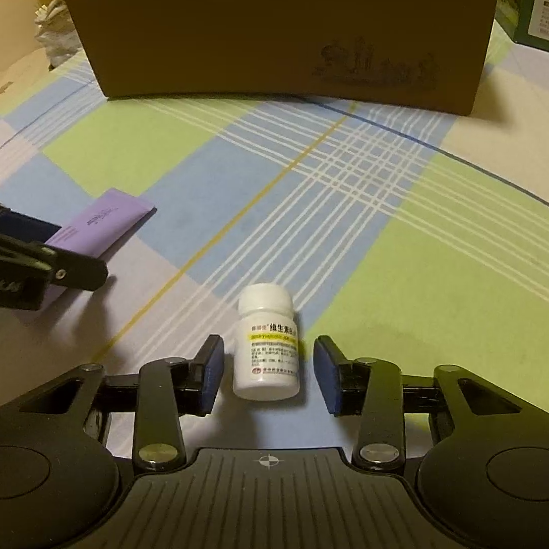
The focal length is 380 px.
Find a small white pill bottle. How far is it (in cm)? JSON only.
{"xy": [264, 363], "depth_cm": 12.6}
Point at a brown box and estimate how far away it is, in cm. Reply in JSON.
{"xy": [385, 15], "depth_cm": 20.8}
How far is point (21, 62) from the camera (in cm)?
124.4
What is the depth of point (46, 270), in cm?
13.1
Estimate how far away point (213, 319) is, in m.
0.19
